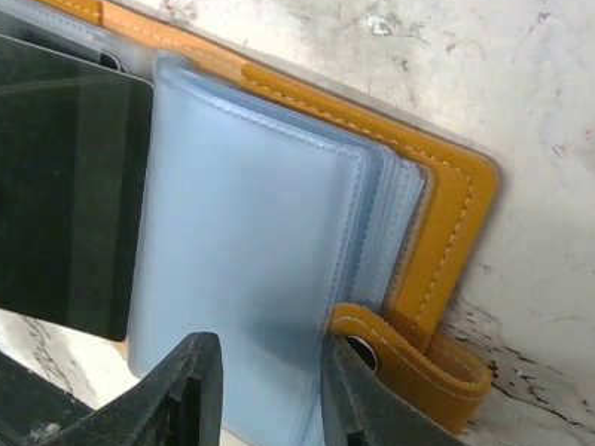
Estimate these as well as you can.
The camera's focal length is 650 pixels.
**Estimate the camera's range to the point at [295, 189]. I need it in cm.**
13.4 cm

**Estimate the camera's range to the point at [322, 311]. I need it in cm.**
14.3 cm

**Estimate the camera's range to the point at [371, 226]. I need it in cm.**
13.2 cm

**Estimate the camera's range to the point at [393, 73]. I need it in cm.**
12.7 cm

